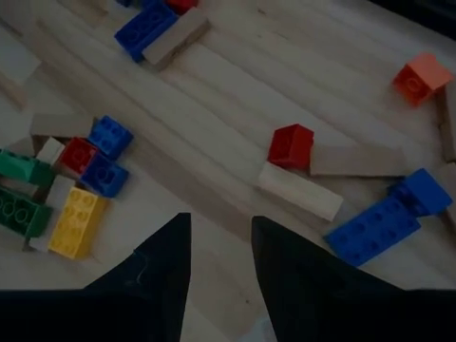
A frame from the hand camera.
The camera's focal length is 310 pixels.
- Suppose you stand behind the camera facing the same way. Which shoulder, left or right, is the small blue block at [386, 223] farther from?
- Left.
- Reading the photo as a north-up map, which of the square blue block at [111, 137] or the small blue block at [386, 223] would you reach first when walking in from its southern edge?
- The small blue block.
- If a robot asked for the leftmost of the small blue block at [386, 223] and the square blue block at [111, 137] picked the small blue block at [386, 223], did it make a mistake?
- Yes.
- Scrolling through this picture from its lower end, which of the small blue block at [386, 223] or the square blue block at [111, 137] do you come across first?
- The small blue block.
